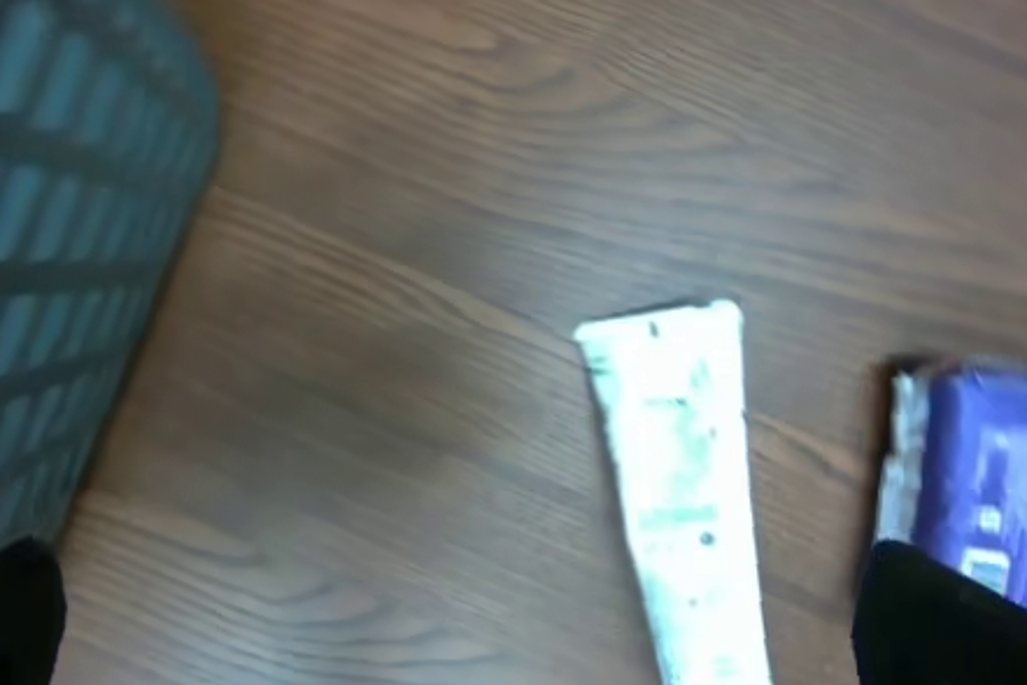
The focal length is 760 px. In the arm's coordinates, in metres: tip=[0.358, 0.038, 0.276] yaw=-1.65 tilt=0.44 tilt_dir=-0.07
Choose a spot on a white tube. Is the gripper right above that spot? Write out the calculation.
White tube: pixel (662, 355)
Where the gripper would land: (444, 374)
Error right in the picture ≈ 0.101 m
Error up in the picture ≈ 0.012 m
Picture right, in the arm's axes = (cos(yaw), sin(yaw)) = (cos(-1.65), sin(-1.65)) = (-0.079, -0.997)
Picture up, in the arm's axes = (-sin(yaw), cos(yaw)) = (0.997, -0.079)
Move = error right × picture right + error up × picture up = 0.101 × (-0.079, -0.997) + 0.012 × (0.997, -0.079) = (0.004, -0.102) m
Target = tip + move = (0.358, 0.038) + (0.004, -0.102) = (0.362, -0.064) m
Distance to move = √(0.004² + (-0.102)²) = 0.102 m
Lined up (within 0.02 m)? 0.102 ≥ 0.02, so no
